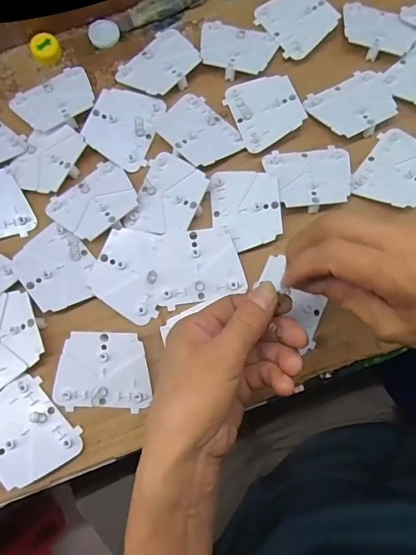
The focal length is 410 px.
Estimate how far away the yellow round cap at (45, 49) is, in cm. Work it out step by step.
Edges: (29, 47), (61, 47)
Actual size ≈ 3.4 cm
Size in the image = 61 − 29 = 32 px
Distance from the camera = focal length × actual size / size in the image = 410 × 3.4 / 32 = 43.6 cm
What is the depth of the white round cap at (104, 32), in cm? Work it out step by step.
Edges: (87, 34), (120, 34)
Actual size ≈ 3.5 cm
Size in the image = 120 − 87 = 33 px
Distance from the camera = focal length × actual size / size in the image = 410 × 3.5 / 33 = 43.5 cm
